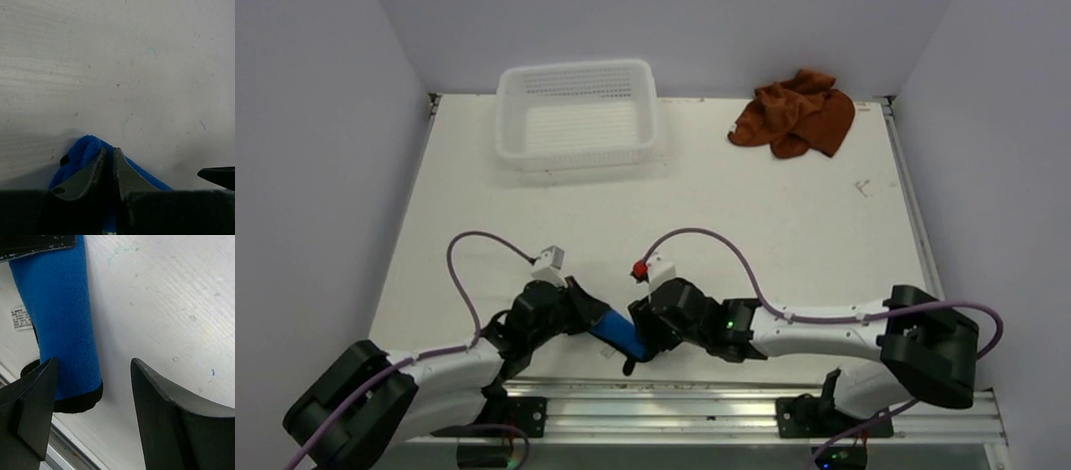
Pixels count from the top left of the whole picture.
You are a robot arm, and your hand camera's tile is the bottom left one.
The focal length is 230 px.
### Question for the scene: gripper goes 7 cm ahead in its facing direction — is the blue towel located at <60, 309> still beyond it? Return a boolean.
false

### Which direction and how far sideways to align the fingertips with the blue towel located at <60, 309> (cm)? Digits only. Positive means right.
-2.4

